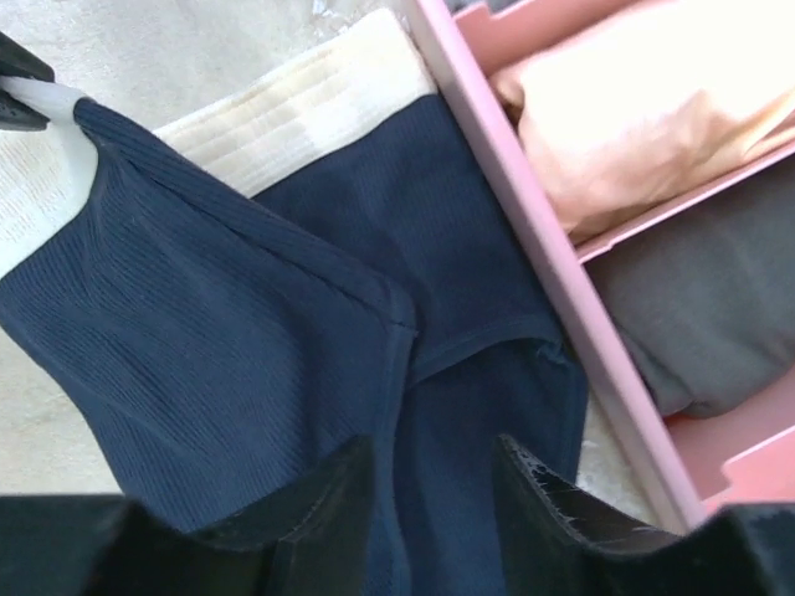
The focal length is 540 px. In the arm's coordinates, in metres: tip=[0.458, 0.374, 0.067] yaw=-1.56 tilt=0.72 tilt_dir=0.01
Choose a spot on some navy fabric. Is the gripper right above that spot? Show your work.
Navy fabric: pixel (218, 311)
Where the gripper would land: (429, 405)
Error right in the picture ≈ -0.068 m
Error up in the picture ≈ 0.034 m
Picture right, in the arm's axes = (cos(yaw), sin(yaw)) = (cos(-1.56), sin(-1.56)) = (0.011, -1.000)
Picture up, in the arm's axes = (-sin(yaw), cos(yaw)) = (1.000, 0.011)
Move = error right × picture right + error up × picture up = -0.068 × (0.011, -1.000) + 0.034 × (1.000, 0.011) = (0.033, 0.068) m
Target = tip + move = (0.458, 0.374) + (0.033, 0.068) = (0.491, 0.442) m
Length of the move = √(0.033² + 0.068²) = 0.076 m
Lined up (within 0.02 m)? 0.076 ≥ 0.02, so no
